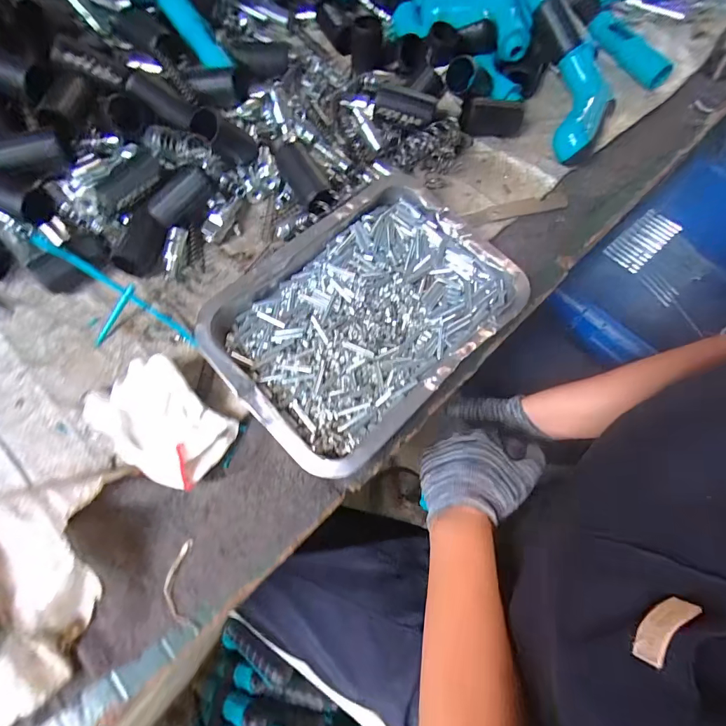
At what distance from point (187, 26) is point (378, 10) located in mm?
239

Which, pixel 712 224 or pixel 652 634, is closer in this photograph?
pixel 652 634

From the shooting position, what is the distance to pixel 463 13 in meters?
0.472

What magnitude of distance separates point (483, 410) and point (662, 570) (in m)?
0.312

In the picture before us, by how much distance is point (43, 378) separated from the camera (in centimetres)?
35.3

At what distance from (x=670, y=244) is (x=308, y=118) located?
703mm

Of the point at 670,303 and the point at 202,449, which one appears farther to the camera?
the point at 670,303

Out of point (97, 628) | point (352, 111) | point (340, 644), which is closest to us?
point (97, 628)

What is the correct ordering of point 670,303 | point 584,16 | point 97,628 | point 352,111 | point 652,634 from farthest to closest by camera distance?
point 670,303, point 584,16, point 352,111, point 97,628, point 652,634

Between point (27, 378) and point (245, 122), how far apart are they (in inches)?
13.09

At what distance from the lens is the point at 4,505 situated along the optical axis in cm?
28.1

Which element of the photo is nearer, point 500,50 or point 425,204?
point 425,204

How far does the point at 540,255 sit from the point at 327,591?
0.393m

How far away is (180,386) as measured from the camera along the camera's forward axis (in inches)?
12.73

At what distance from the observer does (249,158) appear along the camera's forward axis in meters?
0.410

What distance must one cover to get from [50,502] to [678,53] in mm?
799

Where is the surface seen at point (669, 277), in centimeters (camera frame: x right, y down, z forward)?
(56.1, -15.7, 74.6)

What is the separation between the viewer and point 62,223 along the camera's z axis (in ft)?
1.258

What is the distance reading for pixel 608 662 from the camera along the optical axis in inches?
6.95

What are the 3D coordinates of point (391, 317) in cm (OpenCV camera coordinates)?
(2.6, -4.1, 37.2)

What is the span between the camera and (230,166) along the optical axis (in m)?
0.414

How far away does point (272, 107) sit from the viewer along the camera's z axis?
0.438 m

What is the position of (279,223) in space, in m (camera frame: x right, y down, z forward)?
(-0.083, -0.137, 0.403)
